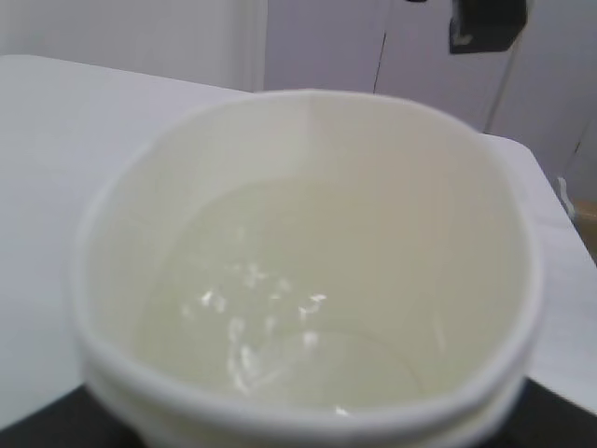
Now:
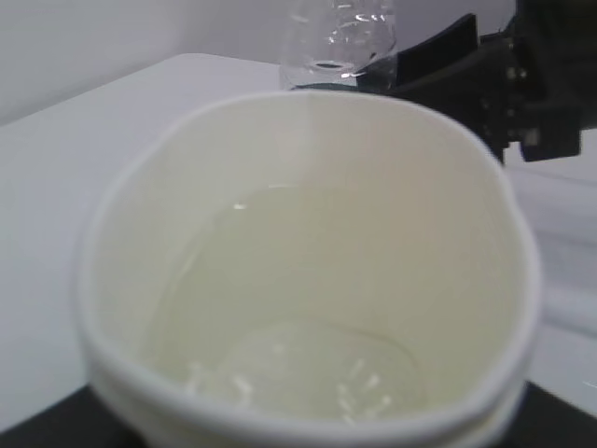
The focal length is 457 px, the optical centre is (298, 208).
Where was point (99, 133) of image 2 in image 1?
out of view
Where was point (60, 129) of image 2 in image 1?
out of view
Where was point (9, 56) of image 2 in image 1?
out of view
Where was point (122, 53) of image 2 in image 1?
out of view
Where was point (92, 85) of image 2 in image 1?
out of view
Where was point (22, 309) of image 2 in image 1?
out of view
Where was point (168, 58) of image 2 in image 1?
out of view
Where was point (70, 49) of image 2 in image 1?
out of view
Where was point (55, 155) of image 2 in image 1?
out of view
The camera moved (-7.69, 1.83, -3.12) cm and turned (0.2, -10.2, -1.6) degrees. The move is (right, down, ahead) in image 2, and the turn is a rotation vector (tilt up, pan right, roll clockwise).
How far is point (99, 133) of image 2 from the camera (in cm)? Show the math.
Match in image 1: out of view, so can't triangulate
Depth ≈ 36.7 cm
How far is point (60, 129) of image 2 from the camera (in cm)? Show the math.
Match in image 1: out of view, so can't triangulate
Depth ≈ 37.1 cm
